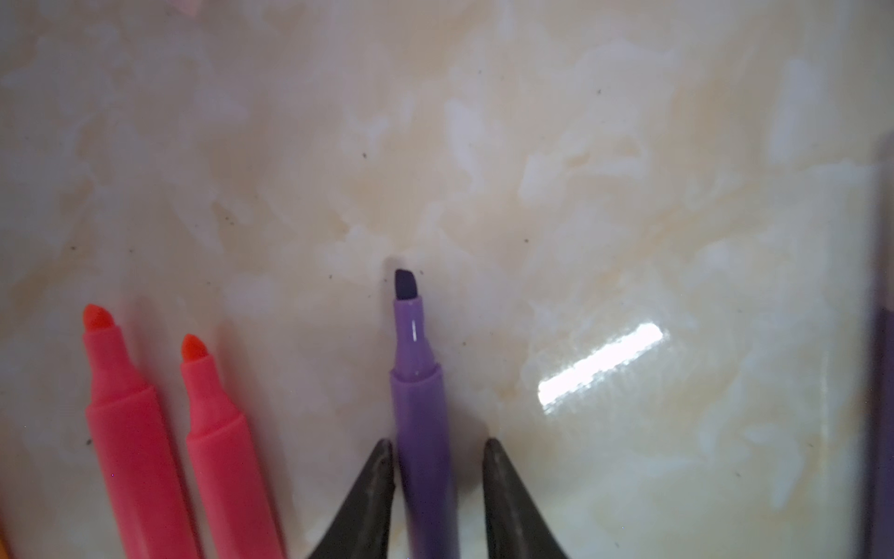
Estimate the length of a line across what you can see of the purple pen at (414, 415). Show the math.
Actual span ≈ 1.4 cm
Opposite edges: (395, 417), (447, 412)
Span in the image = √((447 − 395)² + (417 − 412)²) = 52 px
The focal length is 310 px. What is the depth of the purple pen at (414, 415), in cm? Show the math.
Distance from the camera = focal length × actual span / span in the image = 310 × 1.4 / 52 = 8.3 cm
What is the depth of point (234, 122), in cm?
8.8
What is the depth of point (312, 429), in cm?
10.0
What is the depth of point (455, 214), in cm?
8.8
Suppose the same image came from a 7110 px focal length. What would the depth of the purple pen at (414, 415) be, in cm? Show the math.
Distance from the camera = focal length × actual span / span in the image = 7110 × 1.4 / 52 = 191.4 cm
